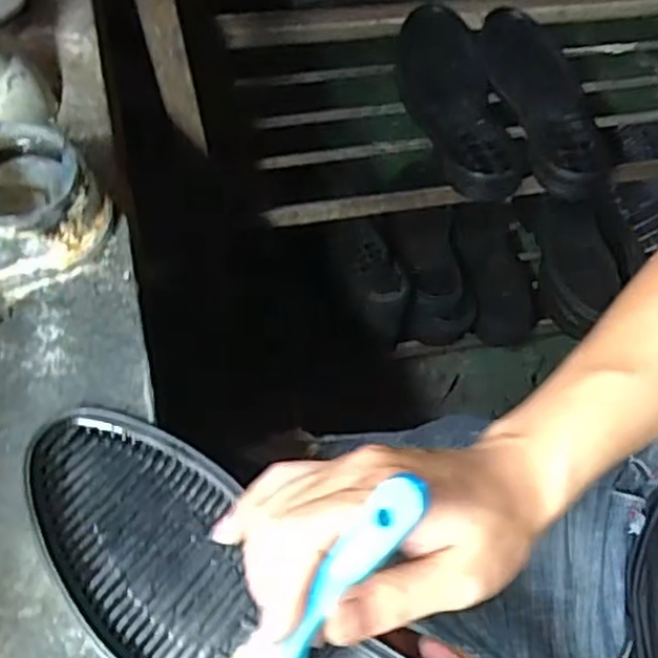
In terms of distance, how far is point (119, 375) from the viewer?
42.1 cm

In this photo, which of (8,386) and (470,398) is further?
(470,398)

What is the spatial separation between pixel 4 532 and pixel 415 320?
0.697 metres

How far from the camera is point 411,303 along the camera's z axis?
98.2 centimetres

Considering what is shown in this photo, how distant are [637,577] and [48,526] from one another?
1.140ft

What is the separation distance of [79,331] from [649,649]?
1.274ft

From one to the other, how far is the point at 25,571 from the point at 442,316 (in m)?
0.711

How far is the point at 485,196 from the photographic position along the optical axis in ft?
2.548

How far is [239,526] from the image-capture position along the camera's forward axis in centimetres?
33.0

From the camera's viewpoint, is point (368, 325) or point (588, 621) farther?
point (368, 325)

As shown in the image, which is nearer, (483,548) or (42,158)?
(483,548)

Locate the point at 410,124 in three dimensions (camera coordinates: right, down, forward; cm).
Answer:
(9.7, -23.3, 83.5)

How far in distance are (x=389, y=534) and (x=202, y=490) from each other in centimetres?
14.6

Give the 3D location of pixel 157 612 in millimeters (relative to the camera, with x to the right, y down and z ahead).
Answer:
(-83, 139, 349)

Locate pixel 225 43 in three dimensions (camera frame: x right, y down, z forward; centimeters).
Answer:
(-11.9, -33.7, 90.1)

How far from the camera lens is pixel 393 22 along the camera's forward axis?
0.935 metres

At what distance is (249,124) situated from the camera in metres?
0.836

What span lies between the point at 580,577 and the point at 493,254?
2.709 feet

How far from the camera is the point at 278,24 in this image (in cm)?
92.3

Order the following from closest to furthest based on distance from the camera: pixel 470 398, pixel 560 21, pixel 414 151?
pixel 414 151 < pixel 560 21 < pixel 470 398

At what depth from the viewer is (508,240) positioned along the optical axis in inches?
48.33

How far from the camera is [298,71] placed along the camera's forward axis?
0.889 meters

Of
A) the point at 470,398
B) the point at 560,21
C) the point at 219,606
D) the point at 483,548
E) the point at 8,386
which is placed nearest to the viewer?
the point at 483,548
